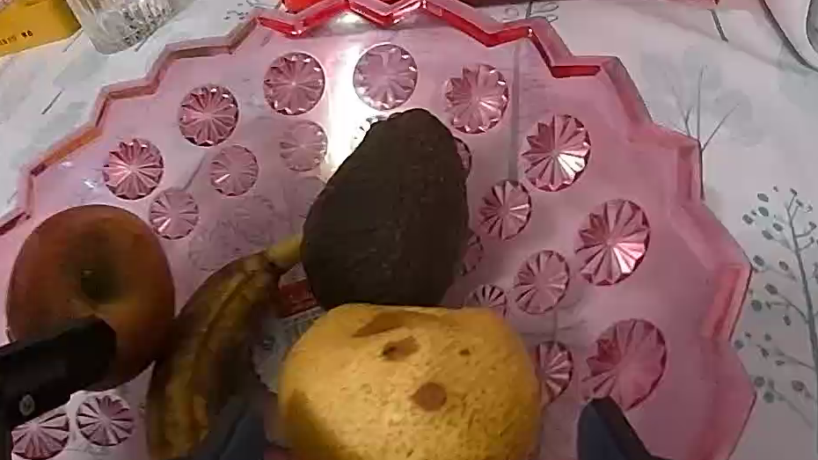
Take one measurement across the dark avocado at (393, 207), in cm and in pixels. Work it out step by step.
True span ≈ 5.4 cm
Edges: (310, 209), (466, 206)
Span in the image = √((466 - 310)² + (209 - 206)²) = 156 px
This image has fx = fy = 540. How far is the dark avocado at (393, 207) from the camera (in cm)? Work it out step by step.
Depth = focal length × true span / span in the image = 540 × 5.4 / 156 = 18.7 cm
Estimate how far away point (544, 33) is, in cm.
18.8
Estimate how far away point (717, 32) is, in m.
0.287
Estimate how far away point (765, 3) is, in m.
0.303
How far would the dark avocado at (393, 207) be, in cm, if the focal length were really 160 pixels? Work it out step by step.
Depth = focal length × true span / span in the image = 160 × 5.4 / 156 = 5.5 cm
